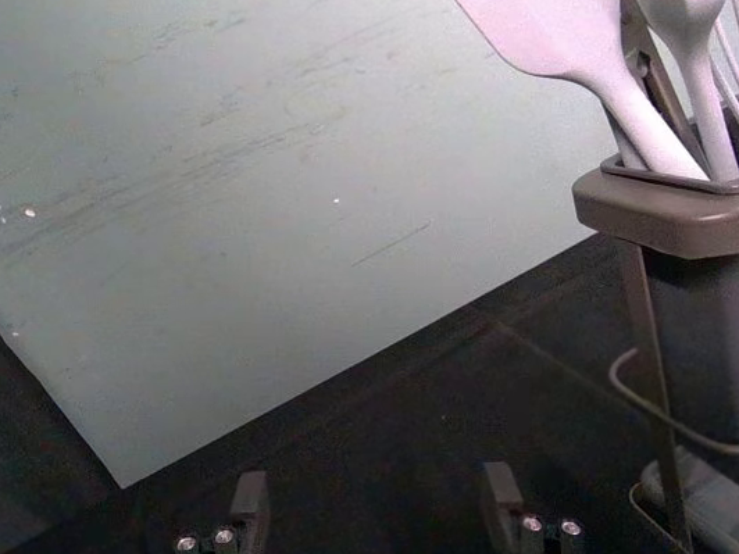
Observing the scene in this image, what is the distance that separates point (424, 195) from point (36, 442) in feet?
1.825

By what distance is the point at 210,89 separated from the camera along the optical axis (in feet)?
1.979

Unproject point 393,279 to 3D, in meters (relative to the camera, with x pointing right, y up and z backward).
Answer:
(0.033, -0.004, -0.762)

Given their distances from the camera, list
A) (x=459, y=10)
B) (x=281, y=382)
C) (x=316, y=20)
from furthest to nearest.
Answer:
(x=281, y=382)
(x=459, y=10)
(x=316, y=20)

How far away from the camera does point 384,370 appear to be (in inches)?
16.88

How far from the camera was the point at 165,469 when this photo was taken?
0.426m

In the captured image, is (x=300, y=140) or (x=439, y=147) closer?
(x=300, y=140)

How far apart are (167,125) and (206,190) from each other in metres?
0.084

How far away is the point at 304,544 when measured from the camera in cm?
31.7

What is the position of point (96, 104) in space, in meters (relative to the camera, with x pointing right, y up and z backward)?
(-0.291, 0.184, -0.569)

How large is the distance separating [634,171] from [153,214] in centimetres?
55.9

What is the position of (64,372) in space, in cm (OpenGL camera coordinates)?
(-36.8, -11.6, -64.7)

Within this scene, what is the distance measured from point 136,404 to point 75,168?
0.302m

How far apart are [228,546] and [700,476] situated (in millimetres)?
193

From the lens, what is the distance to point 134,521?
386mm

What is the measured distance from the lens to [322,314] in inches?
29.16

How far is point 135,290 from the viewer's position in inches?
25.38

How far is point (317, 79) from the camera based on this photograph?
64.2 cm

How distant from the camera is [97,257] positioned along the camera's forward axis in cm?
61.8

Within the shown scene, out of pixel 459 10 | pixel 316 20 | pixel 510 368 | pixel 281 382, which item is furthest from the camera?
pixel 281 382

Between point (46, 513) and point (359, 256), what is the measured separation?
47.9 cm

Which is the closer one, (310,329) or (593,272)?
(593,272)

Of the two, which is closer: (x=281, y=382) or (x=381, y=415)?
(x=381, y=415)
